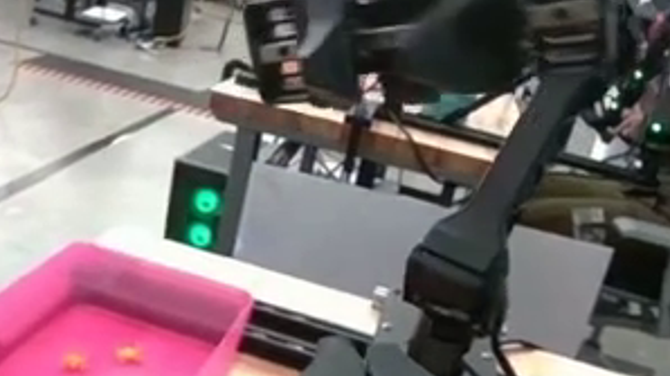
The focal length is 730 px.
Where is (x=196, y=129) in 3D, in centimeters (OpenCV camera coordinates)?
(-81.8, -33.8, 431.2)

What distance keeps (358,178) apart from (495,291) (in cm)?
123.3

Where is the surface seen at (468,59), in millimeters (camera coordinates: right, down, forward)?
(60, -57, 339)

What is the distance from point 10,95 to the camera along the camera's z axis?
4147mm

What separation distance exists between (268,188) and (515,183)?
1.069 m

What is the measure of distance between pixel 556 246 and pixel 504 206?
1.045 meters

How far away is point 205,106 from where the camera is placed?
184.28 inches

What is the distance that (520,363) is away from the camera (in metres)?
0.769

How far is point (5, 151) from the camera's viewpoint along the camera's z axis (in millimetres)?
3351

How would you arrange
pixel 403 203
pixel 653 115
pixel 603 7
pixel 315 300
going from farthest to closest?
pixel 653 115 → pixel 403 203 → pixel 315 300 → pixel 603 7

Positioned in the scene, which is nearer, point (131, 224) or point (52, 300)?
point (52, 300)

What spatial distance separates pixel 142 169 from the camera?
3499 mm

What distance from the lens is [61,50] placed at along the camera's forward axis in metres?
5.299

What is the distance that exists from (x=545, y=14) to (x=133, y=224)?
2743 mm

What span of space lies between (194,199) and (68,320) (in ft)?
5.290

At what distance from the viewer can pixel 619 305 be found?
1970 millimetres

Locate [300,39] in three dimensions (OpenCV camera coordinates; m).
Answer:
(-0.018, -0.075, 0.382)

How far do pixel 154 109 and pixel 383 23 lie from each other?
4.315 meters

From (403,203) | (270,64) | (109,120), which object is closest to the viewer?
(270,64)

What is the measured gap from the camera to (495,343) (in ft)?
2.179

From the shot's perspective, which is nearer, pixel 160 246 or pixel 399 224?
pixel 160 246

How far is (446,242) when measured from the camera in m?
0.638
